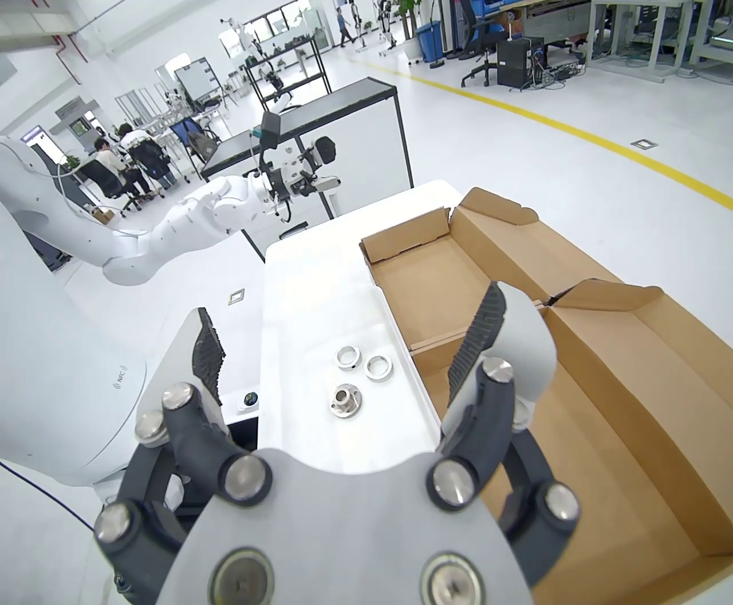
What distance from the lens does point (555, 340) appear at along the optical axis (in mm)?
387

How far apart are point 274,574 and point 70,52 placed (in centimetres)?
828.7

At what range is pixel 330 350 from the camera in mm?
537

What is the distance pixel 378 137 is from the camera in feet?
3.23

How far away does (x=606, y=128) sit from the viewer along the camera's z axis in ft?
6.25

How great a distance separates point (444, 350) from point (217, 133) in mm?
5755

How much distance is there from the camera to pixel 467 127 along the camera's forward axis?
2629mm

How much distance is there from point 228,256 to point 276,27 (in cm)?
541.1

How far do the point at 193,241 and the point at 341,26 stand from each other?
6.87 m

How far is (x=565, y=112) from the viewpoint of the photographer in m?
2.25

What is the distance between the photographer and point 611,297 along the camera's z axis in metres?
0.41

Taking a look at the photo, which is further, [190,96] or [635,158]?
[190,96]

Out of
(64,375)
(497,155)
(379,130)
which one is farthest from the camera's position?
(497,155)

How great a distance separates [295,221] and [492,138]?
2156 mm

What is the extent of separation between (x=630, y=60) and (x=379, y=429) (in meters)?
4.37

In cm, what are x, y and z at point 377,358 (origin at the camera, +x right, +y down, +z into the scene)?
(4.2, 11.8, 48.7)

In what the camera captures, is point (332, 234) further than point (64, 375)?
Yes

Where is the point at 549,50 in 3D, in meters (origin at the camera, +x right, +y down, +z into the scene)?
(2.571, -3.132, 3.272)

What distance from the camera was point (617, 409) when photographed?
1.009 ft

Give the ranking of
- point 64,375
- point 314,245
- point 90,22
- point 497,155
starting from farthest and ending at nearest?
point 90,22 → point 497,155 → point 314,245 → point 64,375

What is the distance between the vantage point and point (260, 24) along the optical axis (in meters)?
4.93

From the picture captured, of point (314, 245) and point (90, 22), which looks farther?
point (90, 22)

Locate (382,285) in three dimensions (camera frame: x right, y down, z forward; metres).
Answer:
(0.062, -0.014, 0.610)
